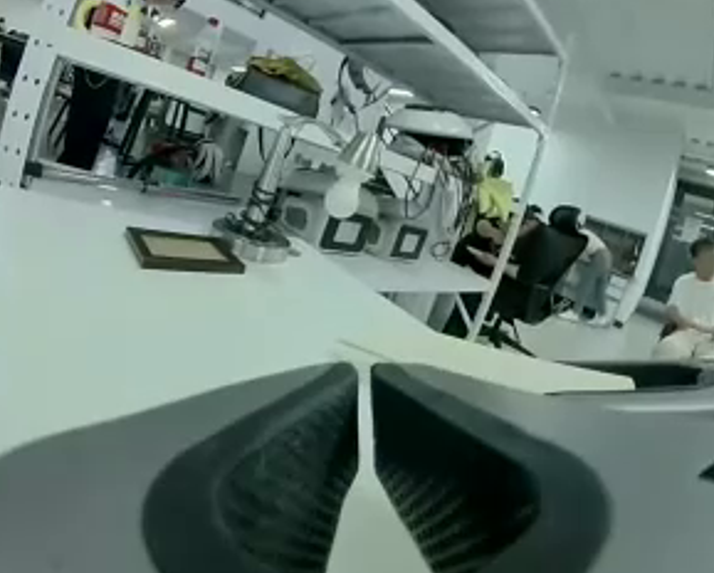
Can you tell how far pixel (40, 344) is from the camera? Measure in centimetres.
25.2 cm
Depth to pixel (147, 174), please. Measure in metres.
1.753 m
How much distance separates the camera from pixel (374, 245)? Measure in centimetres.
143.1 cm
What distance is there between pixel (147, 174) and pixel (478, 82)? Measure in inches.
66.4 in
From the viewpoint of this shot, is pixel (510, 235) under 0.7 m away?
No
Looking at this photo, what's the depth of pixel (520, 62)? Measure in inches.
142.3 in
